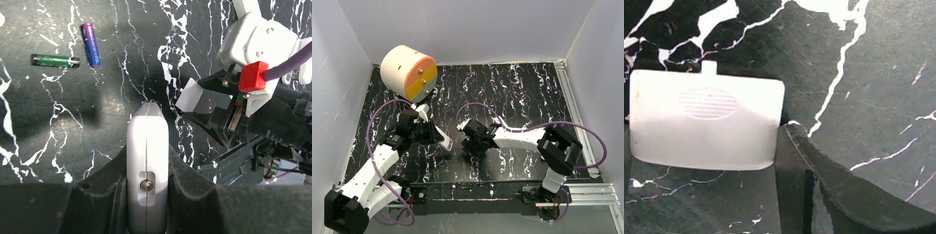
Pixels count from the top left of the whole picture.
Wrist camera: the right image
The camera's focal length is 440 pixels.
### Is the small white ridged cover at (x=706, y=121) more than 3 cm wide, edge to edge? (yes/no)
yes

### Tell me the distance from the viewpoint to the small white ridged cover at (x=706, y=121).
14.2 cm

